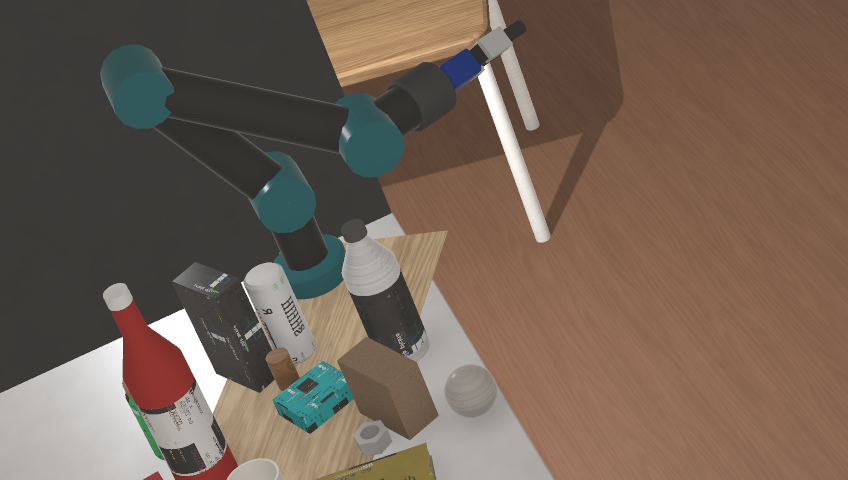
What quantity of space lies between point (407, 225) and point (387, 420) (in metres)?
1.578

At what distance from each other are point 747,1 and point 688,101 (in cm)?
34.4

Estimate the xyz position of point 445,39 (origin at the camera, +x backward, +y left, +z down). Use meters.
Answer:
(-3.750, -0.037, -0.347)

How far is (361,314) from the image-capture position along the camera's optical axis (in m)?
2.678

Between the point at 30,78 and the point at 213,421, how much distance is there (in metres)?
0.578

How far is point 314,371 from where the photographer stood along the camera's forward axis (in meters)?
2.716

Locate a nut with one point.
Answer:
(372, 438)

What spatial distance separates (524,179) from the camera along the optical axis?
3.907 metres

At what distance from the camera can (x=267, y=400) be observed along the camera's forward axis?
2.746m

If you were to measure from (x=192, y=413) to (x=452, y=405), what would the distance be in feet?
1.011

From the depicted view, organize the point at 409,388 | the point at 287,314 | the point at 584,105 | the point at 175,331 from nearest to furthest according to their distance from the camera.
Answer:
the point at 409,388 < the point at 287,314 < the point at 175,331 < the point at 584,105

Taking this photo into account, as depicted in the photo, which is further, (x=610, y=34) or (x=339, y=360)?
(x=610, y=34)

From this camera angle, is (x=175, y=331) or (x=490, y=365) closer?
(x=175, y=331)

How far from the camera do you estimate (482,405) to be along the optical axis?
8.396 feet

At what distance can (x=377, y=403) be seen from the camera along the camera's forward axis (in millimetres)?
2602

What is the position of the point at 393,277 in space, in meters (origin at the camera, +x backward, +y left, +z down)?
(-2.648, 0.037, 0.046)

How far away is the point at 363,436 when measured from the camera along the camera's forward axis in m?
2.610

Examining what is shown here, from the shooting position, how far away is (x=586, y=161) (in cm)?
415.1

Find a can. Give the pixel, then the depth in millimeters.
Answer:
(279,311), 2734 millimeters
